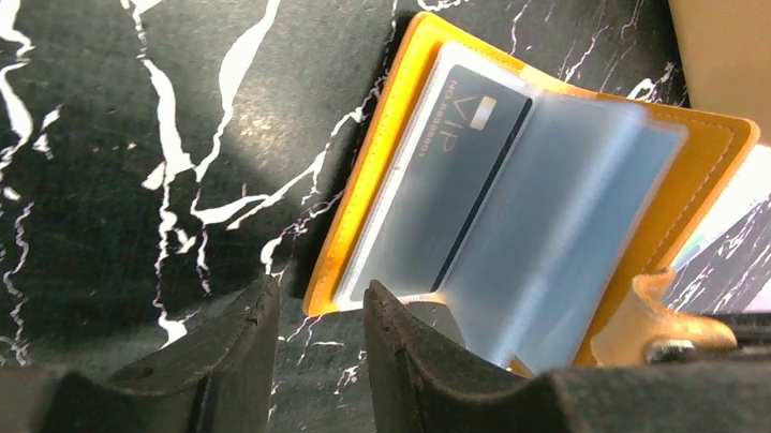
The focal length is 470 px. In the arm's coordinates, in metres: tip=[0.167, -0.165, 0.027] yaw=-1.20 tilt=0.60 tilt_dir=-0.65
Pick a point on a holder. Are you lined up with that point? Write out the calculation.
Holder: at (396, 127)
Where the gripper would land if lowered straight down: (299, 260)
Offset right in the picture ≈ 0.031 m
Offset up in the picture ≈ 0.044 m
Picture right, in the arm's axes = (cos(yaw), sin(yaw)) = (cos(-1.20), sin(-1.20)) = (0.362, -0.932)
Picture up, in the arm's axes = (-sin(yaw), cos(yaw)) = (0.932, 0.362)
Move = offset right * picture right + offset up * picture up = 0.031 * (0.362, -0.932) + 0.044 * (0.932, 0.362) = (0.052, -0.013) m
Goal = tip + move = (0.167, -0.165) + (0.052, -0.013) = (0.219, -0.178) m
Length of the move = sqrt(0.052^2 + (-0.013)^2) = 0.054 m
Lined up (within 0.02 m)? 0.054 >= 0.02, so no
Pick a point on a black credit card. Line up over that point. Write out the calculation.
Black credit card: at (460, 170)
Where the gripper would land if lowered straight down: (299, 260)
Offset right in the picture ≈ 0.057 m
Offset up in the picture ≈ 0.025 m
Picture right, in the arm's axes = (cos(yaw), sin(yaw)) = (cos(-1.20), sin(-1.20)) = (0.362, -0.932)
Picture up, in the arm's axes = (-sin(yaw), cos(yaw)) = (0.932, 0.362)
Move = offset right * picture right + offset up * picture up = 0.057 * (0.362, -0.932) + 0.025 * (0.932, 0.362) = (0.044, -0.044) m
Goal = tip + move = (0.167, -0.165) + (0.044, -0.044) = (0.211, -0.209) m
Length of the move = sqrt(0.044^2 + (-0.044)^2) = 0.062 m
Lined up already (within 0.02 m)? 0.062 >= 0.02, so no
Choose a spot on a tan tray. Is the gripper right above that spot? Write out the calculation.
Tan tray: at (727, 30)
Where the gripper would land if lowered straight down: (299, 260)
Offset right in the picture ≈ 0.165 m
Offset up in the picture ≈ 0.066 m
Picture right, in the arm's axes = (cos(yaw), sin(yaw)) = (cos(-1.20), sin(-1.20)) = (0.362, -0.932)
Picture up, in the arm's axes = (-sin(yaw), cos(yaw)) = (0.932, 0.362)
Move = offset right * picture right + offset up * picture up = 0.165 * (0.362, -0.932) + 0.066 * (0.932, 0.362) = (0.121, -0.130) m
Goal = tip + move = (0.167, -0.165) + (0.121, -0.130) = (0.288, -0.295) m
Length of the move = sqrt(0.121^2 + (-0.130)^2) = 0.178 m
Lined up (within 0.02 m)? 0.178 >= 0.02, so no
